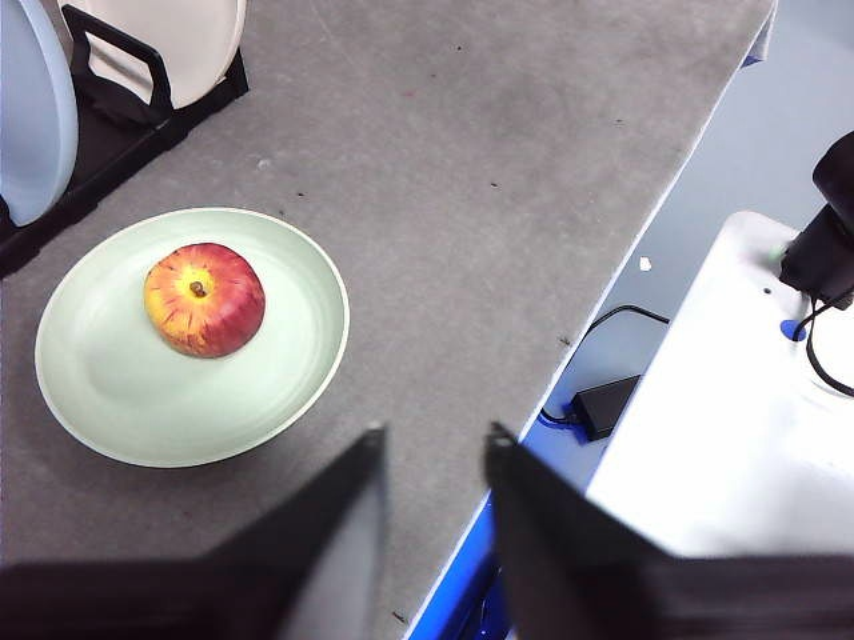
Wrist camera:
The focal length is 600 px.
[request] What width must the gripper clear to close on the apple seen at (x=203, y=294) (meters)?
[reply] 0.069 meters
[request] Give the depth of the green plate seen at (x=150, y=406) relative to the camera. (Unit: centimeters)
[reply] 39.7 centimeters
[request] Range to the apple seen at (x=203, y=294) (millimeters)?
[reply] 378 millimeters
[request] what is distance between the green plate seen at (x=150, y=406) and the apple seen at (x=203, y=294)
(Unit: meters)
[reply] 0.085 meters
